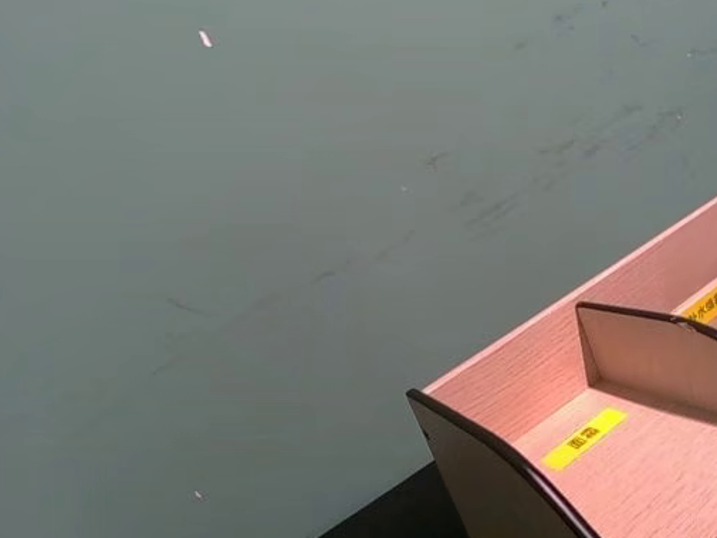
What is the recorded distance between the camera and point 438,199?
419 millimetres

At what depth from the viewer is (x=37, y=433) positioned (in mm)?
374

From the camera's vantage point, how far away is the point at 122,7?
339 millimetres

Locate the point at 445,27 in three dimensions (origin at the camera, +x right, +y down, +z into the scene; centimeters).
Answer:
(6.3, -17.4, 39.5)

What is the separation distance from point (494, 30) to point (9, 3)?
311 millimetres

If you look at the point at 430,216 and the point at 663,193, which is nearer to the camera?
the point at 430,216

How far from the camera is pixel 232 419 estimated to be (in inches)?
16.04

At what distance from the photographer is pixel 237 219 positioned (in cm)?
38.2

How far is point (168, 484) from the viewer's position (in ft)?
1.324

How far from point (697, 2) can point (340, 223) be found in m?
0.362

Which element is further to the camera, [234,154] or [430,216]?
[430,216]

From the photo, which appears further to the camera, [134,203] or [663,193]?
[663,193]

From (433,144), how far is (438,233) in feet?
0.220

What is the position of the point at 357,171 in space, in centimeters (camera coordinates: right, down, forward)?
(-0.1, -7.0, 39.8)

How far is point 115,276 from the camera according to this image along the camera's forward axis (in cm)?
36.8

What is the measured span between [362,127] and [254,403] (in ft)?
0.696

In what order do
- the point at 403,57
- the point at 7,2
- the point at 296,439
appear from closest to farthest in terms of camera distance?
the point at 7,2 → the point at 403,57 → the point at 296,439

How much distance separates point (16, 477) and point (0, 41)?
0.882ft

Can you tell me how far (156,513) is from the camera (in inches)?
15.96

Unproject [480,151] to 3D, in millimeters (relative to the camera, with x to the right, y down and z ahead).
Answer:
(94, -90, 421)

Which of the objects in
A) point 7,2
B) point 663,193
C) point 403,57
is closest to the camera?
point 7,2

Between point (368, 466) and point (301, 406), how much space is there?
77 millimetres

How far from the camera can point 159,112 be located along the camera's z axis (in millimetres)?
356
